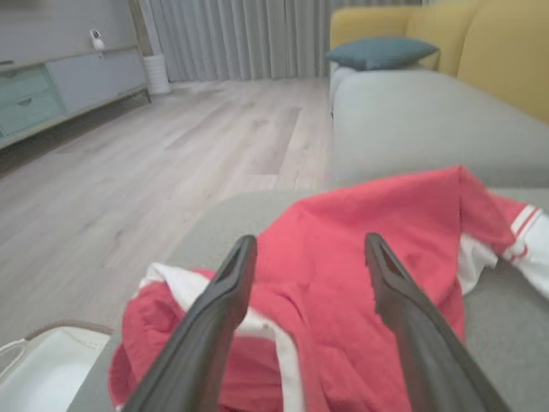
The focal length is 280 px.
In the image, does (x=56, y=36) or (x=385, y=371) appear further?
(x=56, y=36)

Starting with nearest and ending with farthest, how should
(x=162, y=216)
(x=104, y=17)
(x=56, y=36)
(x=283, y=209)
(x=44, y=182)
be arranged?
(x=283, y=209) → (x=162, y=216) → (x=44, y=182) → (x=56, y=36) → (x=104, y=17)

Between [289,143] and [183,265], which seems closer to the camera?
[183,265]

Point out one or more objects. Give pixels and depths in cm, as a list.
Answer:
- white basket (29, 365): 50.6 cm

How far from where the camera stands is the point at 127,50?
8.230ft

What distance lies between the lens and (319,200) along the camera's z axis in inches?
11.85

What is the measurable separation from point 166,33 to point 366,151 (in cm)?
375.5

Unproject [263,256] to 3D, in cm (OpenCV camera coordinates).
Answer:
(-0.9, 4.5, 25.0)

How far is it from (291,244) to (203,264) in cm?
12.3

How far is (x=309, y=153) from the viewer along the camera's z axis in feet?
4.841

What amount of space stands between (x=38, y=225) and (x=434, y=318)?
4.670 feet

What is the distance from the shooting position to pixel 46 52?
2.172 meters

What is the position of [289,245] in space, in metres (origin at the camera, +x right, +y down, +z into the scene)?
(0.014, 0.036, 0.251)

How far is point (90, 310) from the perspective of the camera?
75.6 cm

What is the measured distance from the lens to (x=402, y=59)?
1.432 metres

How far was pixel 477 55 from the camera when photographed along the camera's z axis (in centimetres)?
111.0

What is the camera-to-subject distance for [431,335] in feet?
0.195

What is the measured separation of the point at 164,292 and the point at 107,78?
103.77 inches
